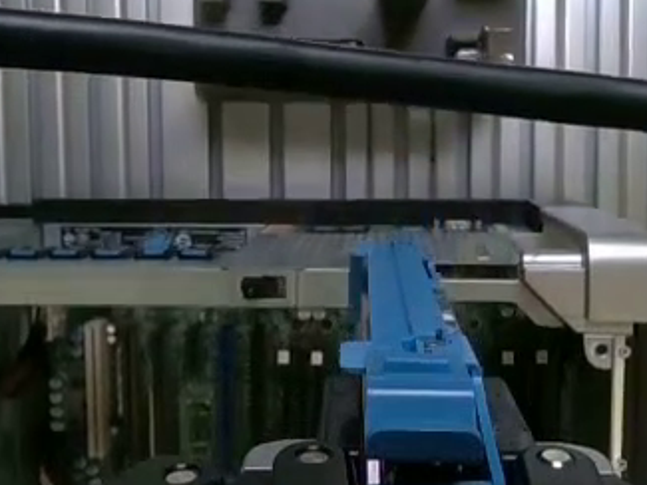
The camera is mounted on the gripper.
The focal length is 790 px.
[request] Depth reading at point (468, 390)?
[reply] 4.8 in
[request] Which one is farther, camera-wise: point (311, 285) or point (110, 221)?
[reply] point (110, 221)
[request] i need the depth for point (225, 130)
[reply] 19.7 in
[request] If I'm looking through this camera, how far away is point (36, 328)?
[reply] 18.6 in
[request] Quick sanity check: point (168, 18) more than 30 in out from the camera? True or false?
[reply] false
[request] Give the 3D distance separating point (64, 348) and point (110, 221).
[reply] 3.4 in
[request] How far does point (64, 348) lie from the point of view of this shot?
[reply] 20.1 in
